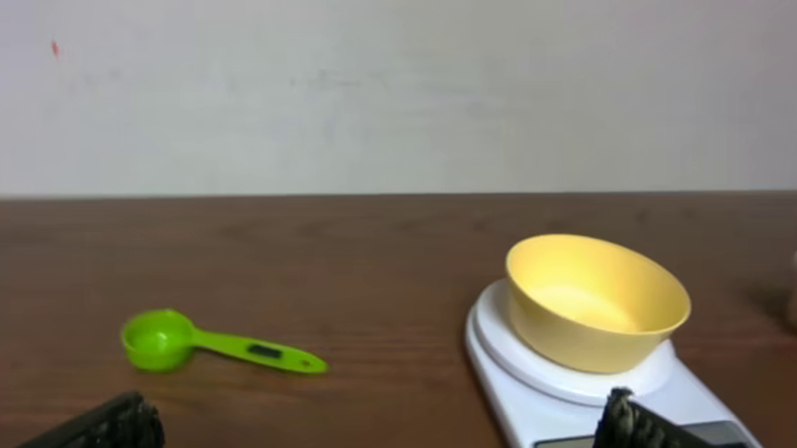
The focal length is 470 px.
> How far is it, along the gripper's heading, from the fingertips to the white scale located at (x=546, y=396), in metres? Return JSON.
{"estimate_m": 0.159}
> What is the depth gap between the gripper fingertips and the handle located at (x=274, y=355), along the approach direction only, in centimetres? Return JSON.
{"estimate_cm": 19.8}
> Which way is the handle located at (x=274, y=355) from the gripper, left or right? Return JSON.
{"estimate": "left"}
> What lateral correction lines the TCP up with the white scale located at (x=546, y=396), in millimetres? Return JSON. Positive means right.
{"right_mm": 105}
